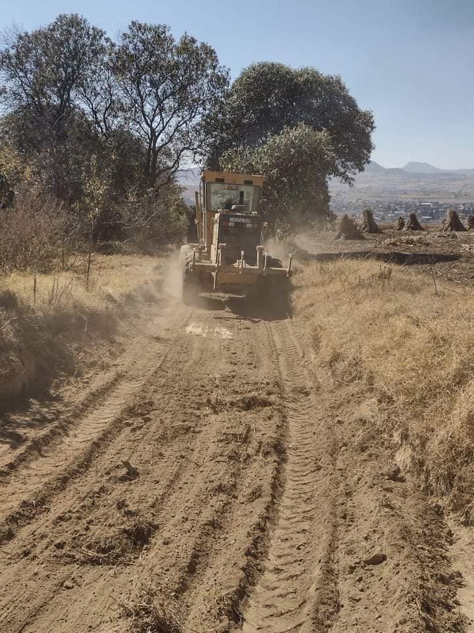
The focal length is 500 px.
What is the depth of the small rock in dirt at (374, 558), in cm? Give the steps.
Edge pixels: (363, 562), (386, 555)
Physical span: about 17.8 cm
Apparent span = sqrt((386 - 363)^2 + (562 - 555)^2) = 24 px
Depth = focal length * physical span / apparent span = 500 * 17.8 / 24 = 370.8 cm
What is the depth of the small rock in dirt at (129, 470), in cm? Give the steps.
Edge pixels: (128, 460), (128, 479)
Physical span: about 17.9 cm
Apparent span = 479 - 460 = 19 px
Depth = focal length * physical span / apparent span = 500 * 17.9 / 19 = 471.1 cm
